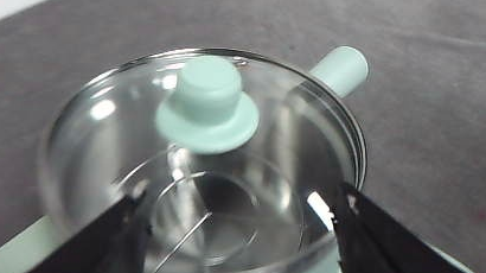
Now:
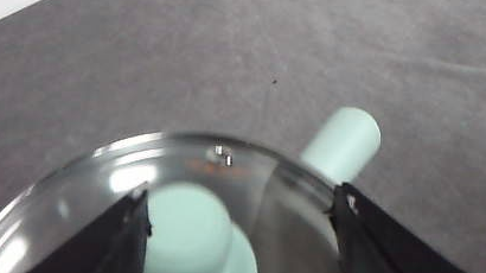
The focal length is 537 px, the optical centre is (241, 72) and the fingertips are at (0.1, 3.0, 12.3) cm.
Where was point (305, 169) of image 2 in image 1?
[302, 77]
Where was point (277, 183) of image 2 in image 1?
[281, 87]
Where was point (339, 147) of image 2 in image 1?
[333, 73]
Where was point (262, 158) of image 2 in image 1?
[271, 67]
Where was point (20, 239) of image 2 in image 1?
[110, 100]
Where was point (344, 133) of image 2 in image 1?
[338, 64]
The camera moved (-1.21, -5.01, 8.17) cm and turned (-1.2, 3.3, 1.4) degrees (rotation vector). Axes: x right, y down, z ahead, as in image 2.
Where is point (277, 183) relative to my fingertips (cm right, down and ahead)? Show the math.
In image 1: (281, 87)
Lens distortion: small
With the camera's turn undone = (281, 87) rotated by (1.2, -3.3, -1.4) degrees = (250, 75)
Shift in y = 75 − 183 = -108 px
Pixels from centre = 75 − 72 = 3 px
Depth = (focal length × move down − pixels from centre × move ahead) / shift = (537 × (-5.01) − 3 × 8.17) / (-108) = (-2690.37 − 24.51) / (-108) = -2714.88 / (-108) = 25.1 cm
Right of the camera = (x − centre x) × depth / focal length = (277 − 241) × 25.1 / 537 = 1.7 cm
Down from the camera = (y − centre y) × depth / focal length = (183 − 72) × 25.1 / 537 = 5.2 cm
From the fingertips = (right, down, depth) − fingertips = (1.7, 5.2, 25.1) − (0.1, 3.0, 12.3) = (1.6, 2.2, 12.8) cm
Between the fingers? no
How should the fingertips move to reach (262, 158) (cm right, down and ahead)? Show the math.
In image 1: (271, 67)
Lens distortion: small
With the camera's turn undone = (271, 67) rotated by (1.2, -3.3, -1.4) degrees = (240, 55)
Shift in y = 55 − 158 = -103 px
Pixels from centre = 55 − 72 = -17 px
Depth = (focal length × move down − pixels from centre × move ahead) / shift = (537 × (-5.01) − (-17) × 8.17) / (-103) = (-2690.37 − (-138.89)) / (-103) = -2551.48 / (-103) = 24.8 cm
Right of the camera = (x − centre x) × depth / focal length = (262 − 241) × 24.8 / 537 = 1.0 cm
Down from the camera = (y − centre y) × depth / focal length = (158 − 72) × 24.8 / 537 = 4.0 cm
From the fingertips = (right, down, depth) − fingertips = (1.0, 4.0, 24.8) − (0.1, 3.0, 12.3) = (0.9, 1.0, 12.5) cm
Between the fingers? no
